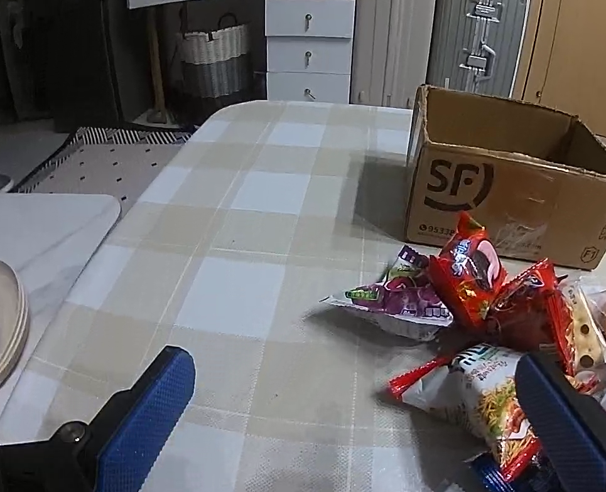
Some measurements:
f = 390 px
Out of the checked table at column 240, row 235 and the spot at column 303, row 375, the one further from the camera is the checked table at column 240, row 235.
Seen from the camera, the open cardboard box at column 517, row 197 lies at a depth of 27.9 cm.
From the viewpoint of this photo, the noodle-snack bag at column 485, row 398 is 16.7 cm away.
The noodle-snack bag at column 485, row 398 lies at a distance from the checked table at column 240, row 235 of about 25.9 cm.
The range from the camera to the spot at column 575, row 171 is 24.7 cm.
The distance from the camera to the spot at column 530, row 304 comes out to 18.6 cm.
A string stretched from the spot at column 243, row 247 to the open cardboard box at column 517, row 197 would measure 23.9 cm.
